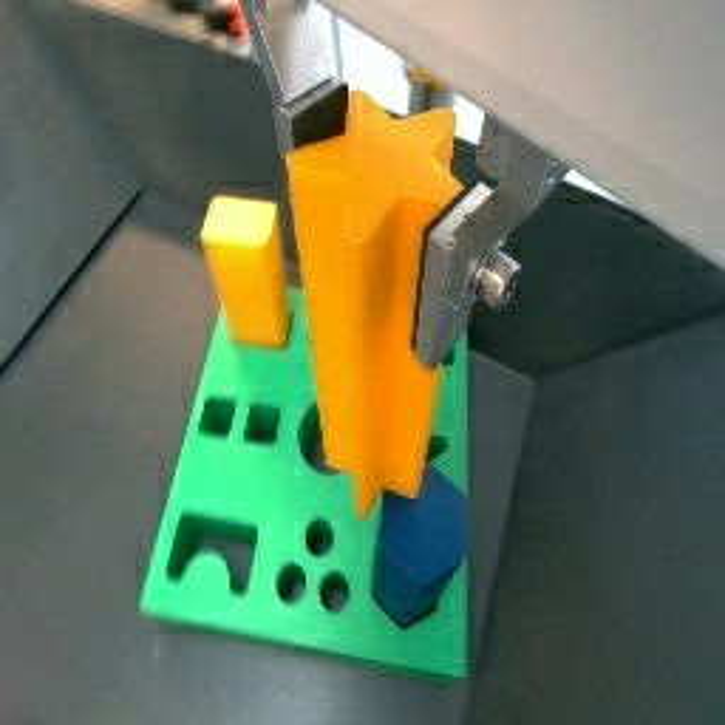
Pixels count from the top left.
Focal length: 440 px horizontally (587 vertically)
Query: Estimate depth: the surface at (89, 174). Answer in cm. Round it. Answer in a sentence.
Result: In this image, the depth of the surface at (89, 174) is roughly 51 centimeters.
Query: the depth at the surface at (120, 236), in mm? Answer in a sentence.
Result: In camera coordinates, the surface at (120, 236) has a depth of 519 millimeters.
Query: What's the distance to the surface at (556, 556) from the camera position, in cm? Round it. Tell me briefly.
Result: The depth of the surface at (556, 556) is 34 centimeters.
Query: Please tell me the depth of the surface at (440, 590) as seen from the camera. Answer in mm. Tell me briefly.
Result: The depth of the surface at (440, 590) is 261 millimeters.
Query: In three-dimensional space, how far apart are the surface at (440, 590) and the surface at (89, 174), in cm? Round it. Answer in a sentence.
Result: The real-world distance between the surface at (440, 590) and the surface at (89, 174) is approximately 51 centimeters.
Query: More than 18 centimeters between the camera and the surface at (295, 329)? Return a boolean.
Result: True
